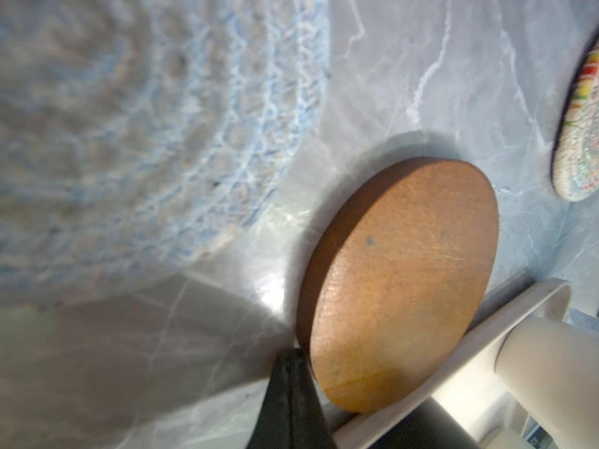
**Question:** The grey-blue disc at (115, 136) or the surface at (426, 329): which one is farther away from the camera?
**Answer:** The surface at (426, 329)

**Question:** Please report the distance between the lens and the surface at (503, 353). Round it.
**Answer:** ~0.20 m

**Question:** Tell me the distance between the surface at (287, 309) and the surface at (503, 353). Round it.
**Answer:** ~0.21 m

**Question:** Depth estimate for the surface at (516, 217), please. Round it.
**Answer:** ~0.16 m

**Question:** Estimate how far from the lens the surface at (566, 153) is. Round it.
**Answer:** ~0.15 m

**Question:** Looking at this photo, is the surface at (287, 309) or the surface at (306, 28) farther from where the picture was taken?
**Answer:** The surface at (287, 309)

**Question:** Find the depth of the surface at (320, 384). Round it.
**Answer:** ~0.09 m

